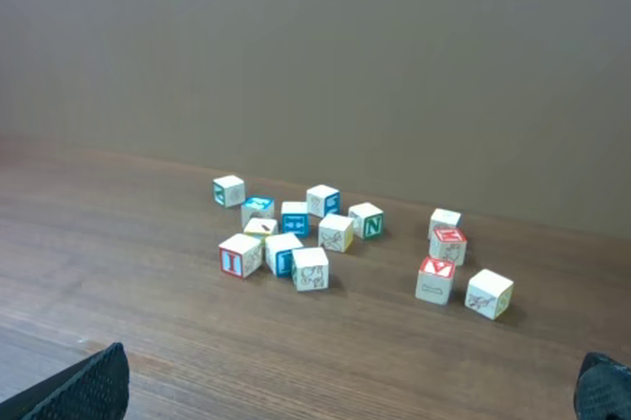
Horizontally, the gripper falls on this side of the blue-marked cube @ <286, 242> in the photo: right
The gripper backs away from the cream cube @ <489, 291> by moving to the left.
